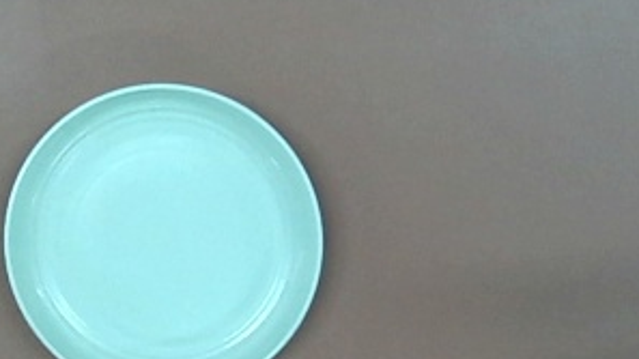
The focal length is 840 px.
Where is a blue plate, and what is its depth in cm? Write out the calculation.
Location: (160, 213)
Edge pixels: (5, 241), (321, 241)
Size in the image = 321 − 5 = 316 px
True size ≈ 19.8 cm
Depth = focal length × true size / size in the image = 840 × 19.8 / 316 = 52.6 cm
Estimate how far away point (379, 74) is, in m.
0.524
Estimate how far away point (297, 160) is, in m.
0.534
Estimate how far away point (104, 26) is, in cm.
51.8
